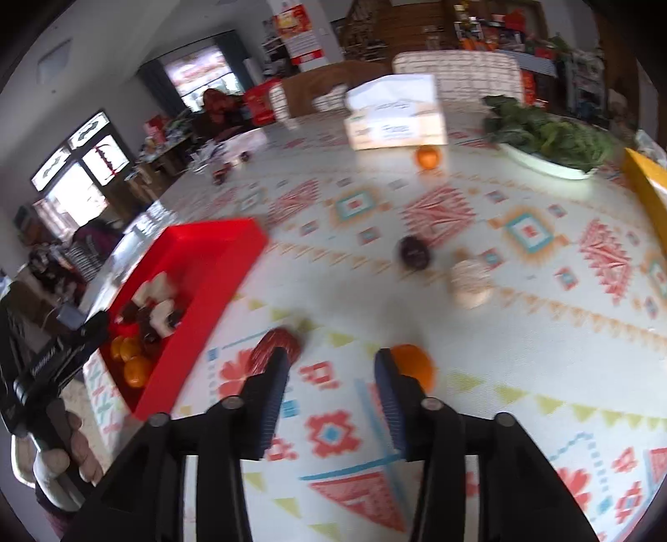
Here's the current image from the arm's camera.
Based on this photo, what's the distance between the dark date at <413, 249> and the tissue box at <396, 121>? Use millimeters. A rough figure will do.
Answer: 228 mm or so.
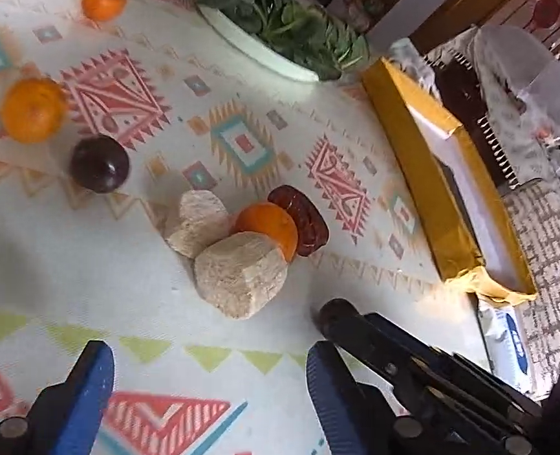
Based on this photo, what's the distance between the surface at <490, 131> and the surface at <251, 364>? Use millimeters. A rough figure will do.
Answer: 1588 mm or so.
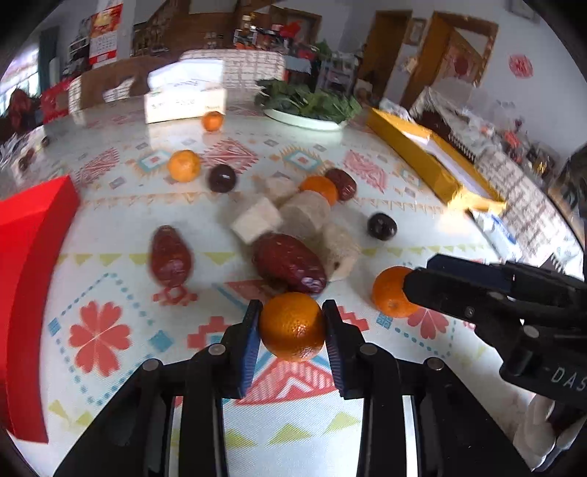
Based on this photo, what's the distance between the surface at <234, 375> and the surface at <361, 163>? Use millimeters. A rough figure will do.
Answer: 311 mm or so.
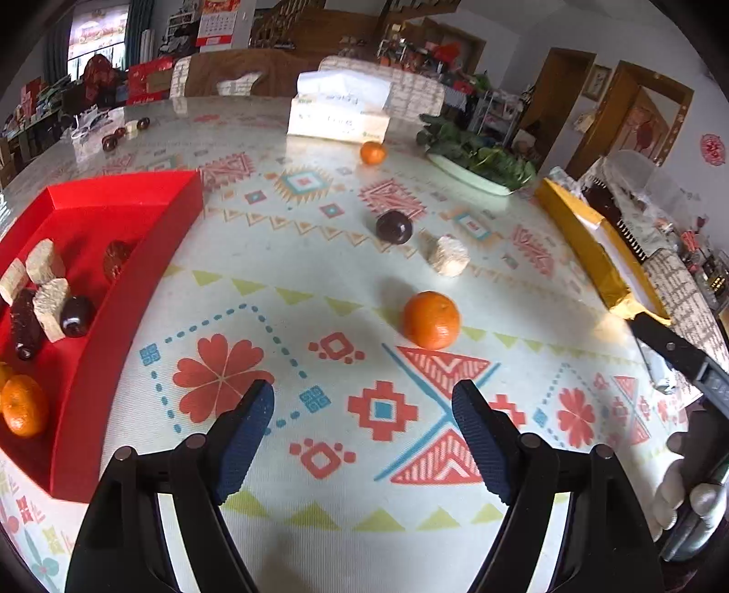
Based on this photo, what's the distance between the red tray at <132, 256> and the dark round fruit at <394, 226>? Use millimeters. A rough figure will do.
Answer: 180 mm or so.
